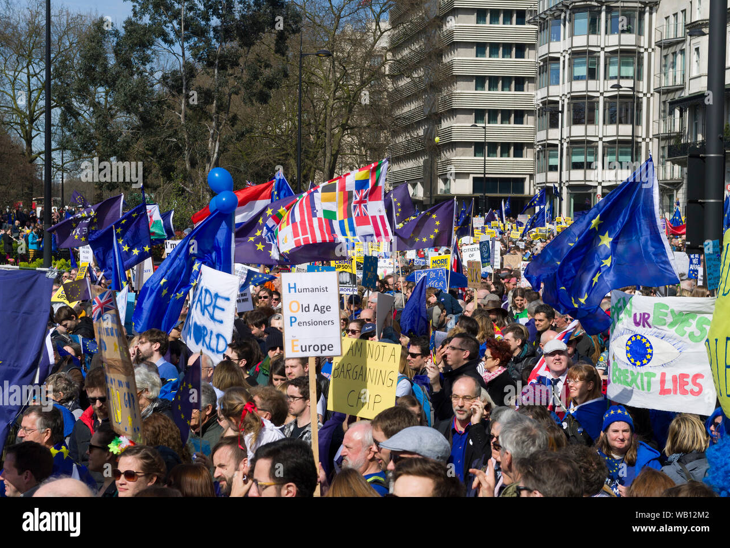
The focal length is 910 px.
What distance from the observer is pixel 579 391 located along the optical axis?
639 centimetres

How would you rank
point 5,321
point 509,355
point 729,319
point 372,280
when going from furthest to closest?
point 372,280 → point 509,355 → point 5,321 → point 729,319

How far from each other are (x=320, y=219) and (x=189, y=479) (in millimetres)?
7984

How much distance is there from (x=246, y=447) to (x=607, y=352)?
365cm

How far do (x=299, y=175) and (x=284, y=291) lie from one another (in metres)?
28.0

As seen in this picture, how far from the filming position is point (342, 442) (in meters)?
5.95

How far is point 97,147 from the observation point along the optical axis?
34135 millimetres

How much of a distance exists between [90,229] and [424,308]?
763 cm

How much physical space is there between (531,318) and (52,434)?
6.51 metres

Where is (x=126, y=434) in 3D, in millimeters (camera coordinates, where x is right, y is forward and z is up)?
(-1402, 5333, -943)

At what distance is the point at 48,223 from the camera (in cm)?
2107

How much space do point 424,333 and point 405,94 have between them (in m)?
65.2

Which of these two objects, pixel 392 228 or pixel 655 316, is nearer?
pixel 655 316

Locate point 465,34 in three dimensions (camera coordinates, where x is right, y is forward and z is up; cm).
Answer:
(847, 7674, 2021)

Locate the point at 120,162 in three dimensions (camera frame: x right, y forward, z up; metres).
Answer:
(-9.20, 34.16, 4.19)

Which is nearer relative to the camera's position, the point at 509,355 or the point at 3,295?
the point at 3,295

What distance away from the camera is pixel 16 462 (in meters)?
4.91

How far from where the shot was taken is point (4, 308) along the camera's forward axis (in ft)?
20.8

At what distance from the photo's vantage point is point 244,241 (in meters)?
14.3

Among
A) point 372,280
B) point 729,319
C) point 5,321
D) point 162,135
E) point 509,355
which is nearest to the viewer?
point 729,319

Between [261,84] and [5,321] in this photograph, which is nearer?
[5,321]

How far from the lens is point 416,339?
845 centimetres
